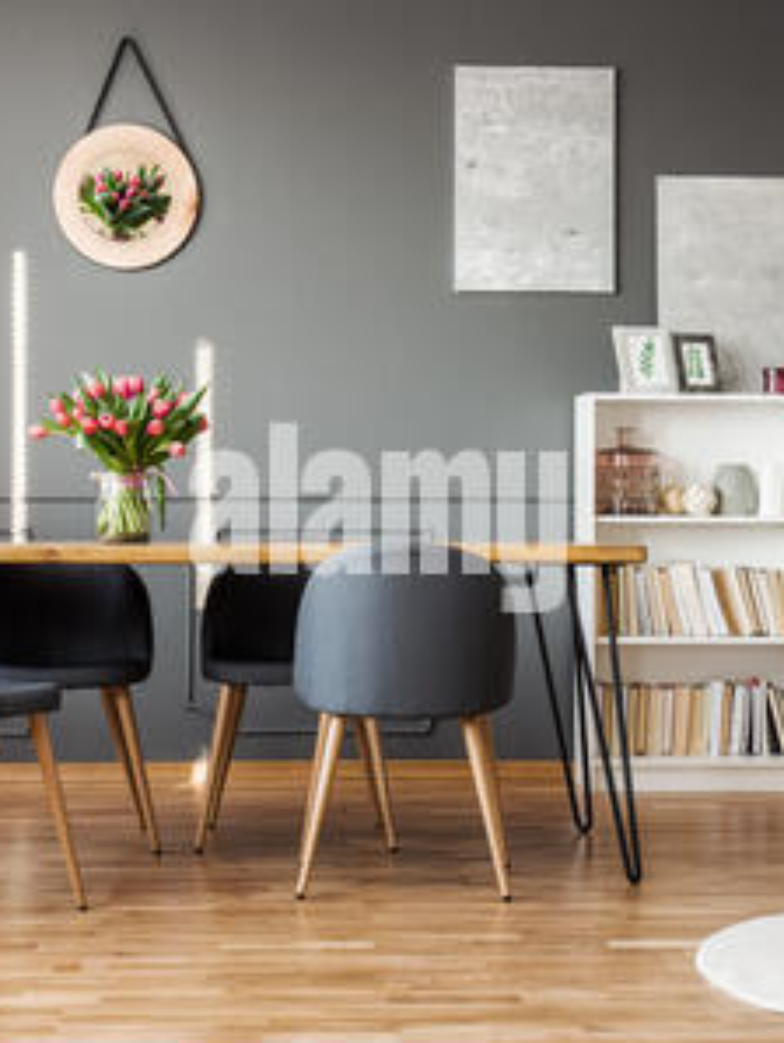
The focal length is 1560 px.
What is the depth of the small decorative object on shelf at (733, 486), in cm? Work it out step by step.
Edge pixels: (736, 462), (736, 517)
Physical size ≈ 17.5 cm
Apparent size = 517 − 462 = 55 px
Distance = focal length × physical size / apparent size = 1560 × 17.5 / 55 = 496.4 cm
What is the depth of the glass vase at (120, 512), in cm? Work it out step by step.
Edge pixels: (123, 474), (123, 543)
Physical size ≈ 16.6 cm
Apparent size = 543 − 474 = 69 px
Distance = focal length × physical size / apparent size = 1560 × 16.6 / 69 = 375.3 cm
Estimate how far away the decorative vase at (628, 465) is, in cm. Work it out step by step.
Edge pixels: (628, 426), (628, 515)
Physical size ≈ 27.7 cm
Apparent size = 515 − 426 = 89 px
Distance = focal length × physical size / apparent size = 1560 × 27.7 / 89 = 485.5 cm
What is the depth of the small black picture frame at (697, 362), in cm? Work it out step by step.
Edge pixels: (697, 333), (697, 392)
Physical size ≈ 18.6 cm
Apparent size = 392 − 333 = 59 px
Distance = focal length × physical size / apparent size = 1560 × 18.6 / 59 = 491.8 cm
